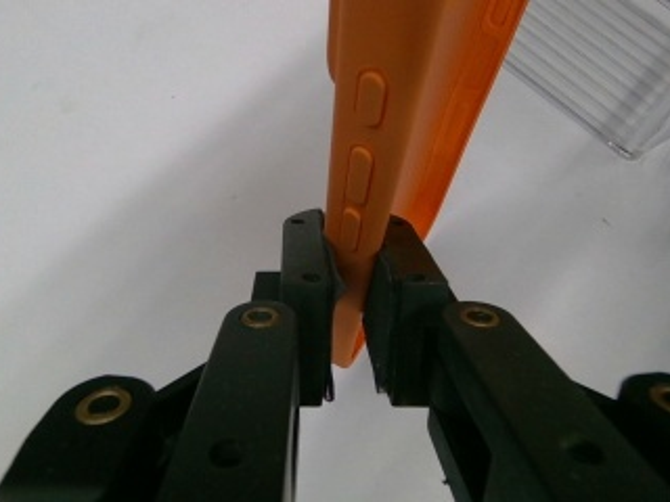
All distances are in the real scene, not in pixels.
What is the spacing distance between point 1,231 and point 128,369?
8.8 centimetres

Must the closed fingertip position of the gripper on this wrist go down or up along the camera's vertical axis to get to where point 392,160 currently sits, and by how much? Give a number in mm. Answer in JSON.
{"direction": "up", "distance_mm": 17}

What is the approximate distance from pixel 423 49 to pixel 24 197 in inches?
8.37

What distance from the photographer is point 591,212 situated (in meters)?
0.24

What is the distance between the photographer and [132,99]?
22.5 cm

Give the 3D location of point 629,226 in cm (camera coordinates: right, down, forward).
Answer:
(14.9, -1.2, 23.7)

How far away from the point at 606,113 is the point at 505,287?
118 mm

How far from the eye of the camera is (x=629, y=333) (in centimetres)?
22.0

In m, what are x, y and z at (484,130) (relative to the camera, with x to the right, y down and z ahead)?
(0.079, -0.064, 0.243)

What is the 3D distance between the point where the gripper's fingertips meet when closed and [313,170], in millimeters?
122

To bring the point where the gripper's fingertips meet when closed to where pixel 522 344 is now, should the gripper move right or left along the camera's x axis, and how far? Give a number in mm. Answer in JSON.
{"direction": "right", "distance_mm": 24}

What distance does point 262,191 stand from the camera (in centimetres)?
21.9

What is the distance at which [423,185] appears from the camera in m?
0.17

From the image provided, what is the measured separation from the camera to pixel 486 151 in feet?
0.79

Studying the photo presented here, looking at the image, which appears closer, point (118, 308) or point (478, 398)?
point (478, 398)

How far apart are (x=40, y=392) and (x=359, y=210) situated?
0.17 m

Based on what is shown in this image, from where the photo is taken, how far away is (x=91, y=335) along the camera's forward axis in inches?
7.53

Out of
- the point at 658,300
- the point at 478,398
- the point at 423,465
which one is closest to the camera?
the point at 478,398

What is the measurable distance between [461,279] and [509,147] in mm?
78

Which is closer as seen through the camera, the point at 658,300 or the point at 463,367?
the point at 463,367

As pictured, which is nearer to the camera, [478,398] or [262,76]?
[478,398]

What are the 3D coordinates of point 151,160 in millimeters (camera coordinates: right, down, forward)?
(-89, -44, 217)

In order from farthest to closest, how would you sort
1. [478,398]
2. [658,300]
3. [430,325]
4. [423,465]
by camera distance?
[658,300] > [423,465] > [430,325] > [478,398]

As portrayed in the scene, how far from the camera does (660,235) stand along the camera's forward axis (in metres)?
0.24

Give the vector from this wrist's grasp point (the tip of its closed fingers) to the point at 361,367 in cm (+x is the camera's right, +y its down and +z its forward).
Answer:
(0.7, 4.9, 9.0)

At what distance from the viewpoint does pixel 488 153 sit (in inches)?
9.44
